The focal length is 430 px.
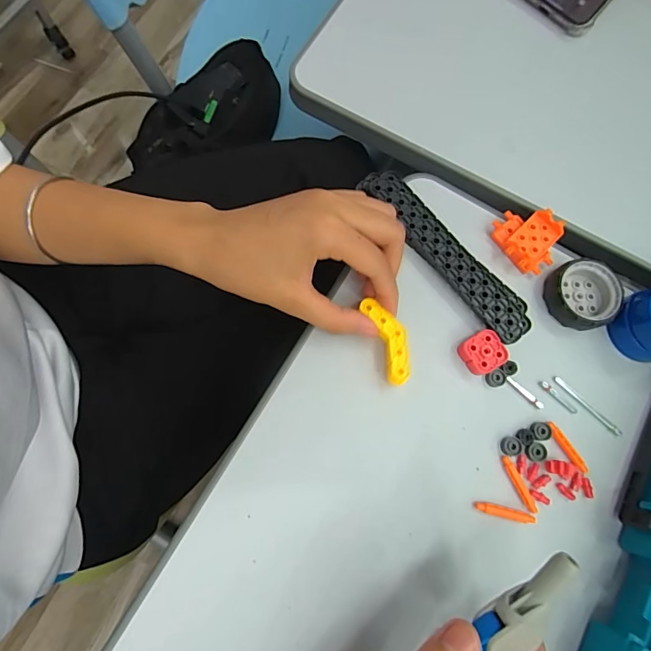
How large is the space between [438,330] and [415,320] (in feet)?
0.06

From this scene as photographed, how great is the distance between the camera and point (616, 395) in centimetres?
30.1

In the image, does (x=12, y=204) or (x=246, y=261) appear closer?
(x=246, y=261)

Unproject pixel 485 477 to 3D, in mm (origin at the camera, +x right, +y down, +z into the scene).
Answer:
(104, 98, 281)

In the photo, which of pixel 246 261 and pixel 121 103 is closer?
pixel 246 261

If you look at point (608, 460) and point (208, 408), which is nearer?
point (608, 460)

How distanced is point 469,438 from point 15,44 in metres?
1.35

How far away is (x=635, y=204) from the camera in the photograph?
50.6 centimetres

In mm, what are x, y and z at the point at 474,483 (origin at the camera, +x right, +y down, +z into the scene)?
(96, 102, 280)

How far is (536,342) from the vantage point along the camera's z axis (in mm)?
305

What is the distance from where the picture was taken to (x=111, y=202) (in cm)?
29.4

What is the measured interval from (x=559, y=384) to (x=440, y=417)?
0.288 ft

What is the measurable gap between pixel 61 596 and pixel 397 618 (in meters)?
0.81

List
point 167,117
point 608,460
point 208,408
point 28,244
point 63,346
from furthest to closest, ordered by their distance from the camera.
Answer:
point 167,117, point 208,408, point 63,346, point 28,244, point 608,460

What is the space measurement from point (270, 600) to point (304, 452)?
85 mm

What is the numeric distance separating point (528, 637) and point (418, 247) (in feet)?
0.77

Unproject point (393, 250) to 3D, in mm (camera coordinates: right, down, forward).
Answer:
(43, -47, 272)

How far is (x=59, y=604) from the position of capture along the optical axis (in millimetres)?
785

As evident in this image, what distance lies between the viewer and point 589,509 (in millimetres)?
280

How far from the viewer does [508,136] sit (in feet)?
1.70

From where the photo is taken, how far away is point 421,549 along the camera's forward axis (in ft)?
0.88

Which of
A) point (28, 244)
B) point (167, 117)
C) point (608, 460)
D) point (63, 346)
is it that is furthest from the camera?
point (167, 117)

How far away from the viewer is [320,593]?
0.26 m
